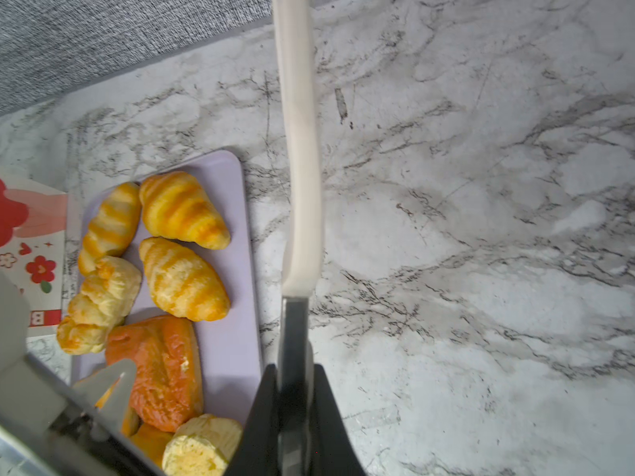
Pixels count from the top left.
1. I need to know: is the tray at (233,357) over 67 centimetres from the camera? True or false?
false
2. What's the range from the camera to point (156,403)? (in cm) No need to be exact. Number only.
26
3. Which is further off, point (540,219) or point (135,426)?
point (135,426)
